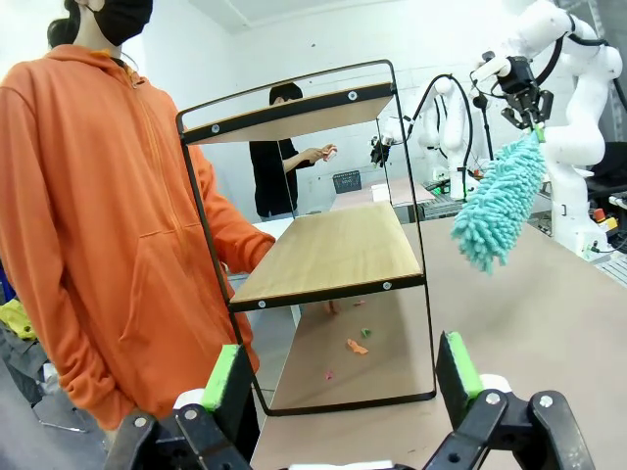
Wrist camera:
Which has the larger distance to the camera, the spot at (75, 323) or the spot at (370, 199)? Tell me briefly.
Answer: The more distant is the spot at (370, 199).
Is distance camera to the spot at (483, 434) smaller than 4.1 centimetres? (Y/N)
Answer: N
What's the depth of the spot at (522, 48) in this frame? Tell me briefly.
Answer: It's about 58 centimetres away.
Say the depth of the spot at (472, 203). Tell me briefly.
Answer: It's 47 centimetres away.
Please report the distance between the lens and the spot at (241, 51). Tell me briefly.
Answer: I'd estimate 336 centimetres.
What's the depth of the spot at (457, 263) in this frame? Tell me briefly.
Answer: About 72 centimetres from the camera.
